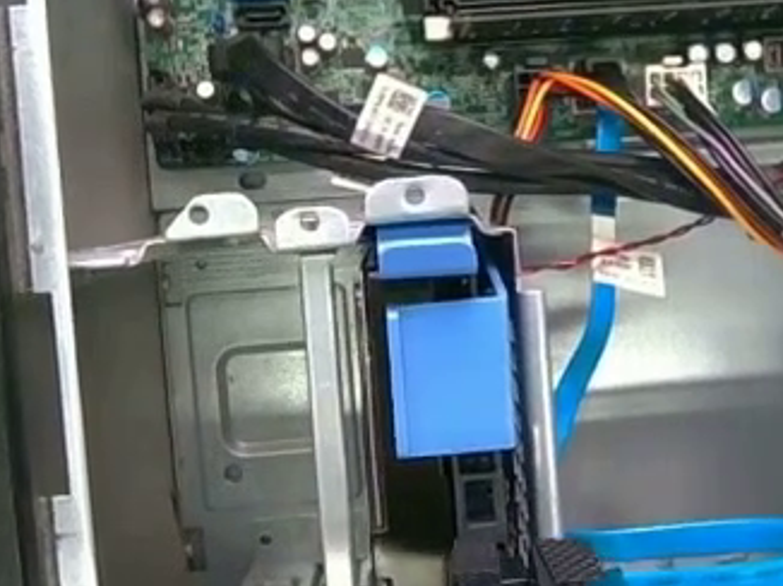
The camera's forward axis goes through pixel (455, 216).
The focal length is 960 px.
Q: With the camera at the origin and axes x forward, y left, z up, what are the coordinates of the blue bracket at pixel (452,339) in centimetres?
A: (16.3, 0.0, -2.1)
